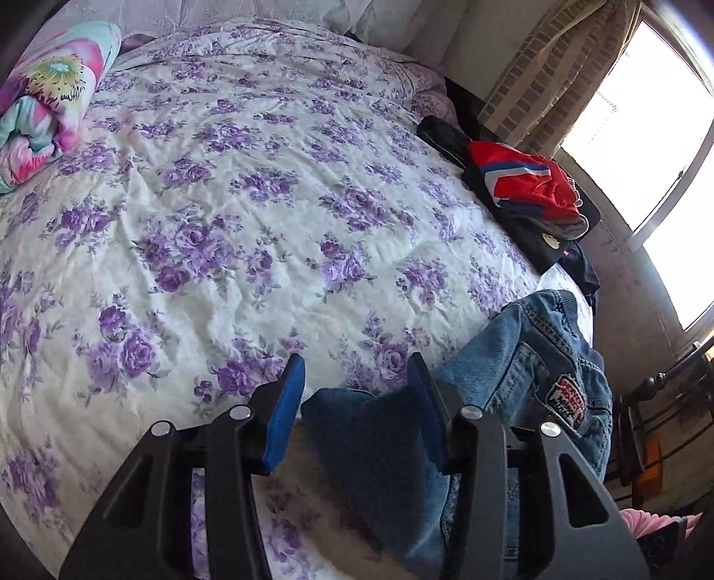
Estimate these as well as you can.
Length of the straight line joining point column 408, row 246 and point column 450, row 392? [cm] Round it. 17 cm
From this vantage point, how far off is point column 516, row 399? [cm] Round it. 12 cm
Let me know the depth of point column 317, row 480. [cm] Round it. 10 cm
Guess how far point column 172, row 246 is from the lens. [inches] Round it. 5 in
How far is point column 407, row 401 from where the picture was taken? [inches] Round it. 4 in
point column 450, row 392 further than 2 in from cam yes
